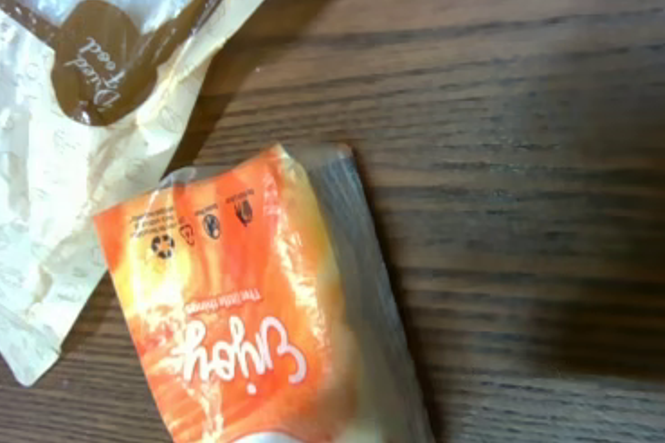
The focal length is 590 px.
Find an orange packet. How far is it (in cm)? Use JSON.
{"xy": [244, 262], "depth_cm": 10.3}
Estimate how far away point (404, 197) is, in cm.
11.8
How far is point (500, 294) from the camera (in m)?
0.116
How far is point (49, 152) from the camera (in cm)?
11.9
